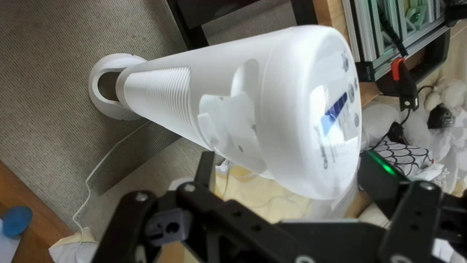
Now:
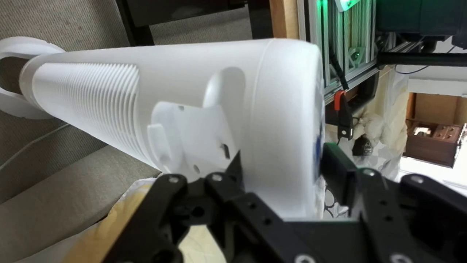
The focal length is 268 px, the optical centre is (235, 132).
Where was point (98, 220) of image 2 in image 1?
hidden
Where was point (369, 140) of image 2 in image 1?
[449, 110]
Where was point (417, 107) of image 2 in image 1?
out of view
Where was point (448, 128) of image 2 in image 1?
out of view
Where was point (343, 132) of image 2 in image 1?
[407, 103]
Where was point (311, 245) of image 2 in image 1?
on the gripper
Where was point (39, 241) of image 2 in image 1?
hidden
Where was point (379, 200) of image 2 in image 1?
on the gripper
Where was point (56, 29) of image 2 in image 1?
[125, 44]
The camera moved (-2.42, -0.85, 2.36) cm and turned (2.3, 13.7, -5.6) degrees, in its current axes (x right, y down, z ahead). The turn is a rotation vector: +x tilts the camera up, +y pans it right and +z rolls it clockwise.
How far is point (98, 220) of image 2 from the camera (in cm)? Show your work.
Match in image 1: hidden, so can't triangulate
Depth ≈ 61.5 cm
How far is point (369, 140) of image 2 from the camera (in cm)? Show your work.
Match in image 1: (449, 110)
Lens distortion: small
Corrected for the turn = (449, 110) rotated by (-2.3, -13.7, 5.6) degrees = (360, 138)
Shift in x = 360 - 369 = -9 px, too small to triangulate
Depth ≈ 97.4 cm
